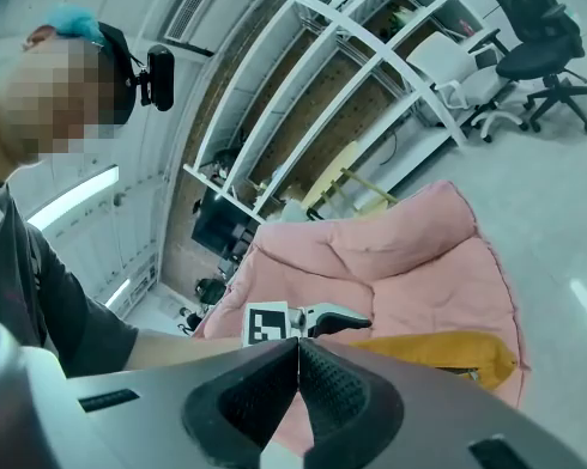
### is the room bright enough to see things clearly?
yes, it's well lit, though the picture is a bit soft and has a teal tint.

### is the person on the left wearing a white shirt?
no, their shirt is dark

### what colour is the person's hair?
bright blue

### Which is at a greater distance from the camera, the spot at pixel [302, 175] or the pink seat seen at [398, 248]? Tell me briefly.
The spot at pixel [302, 175] is further.

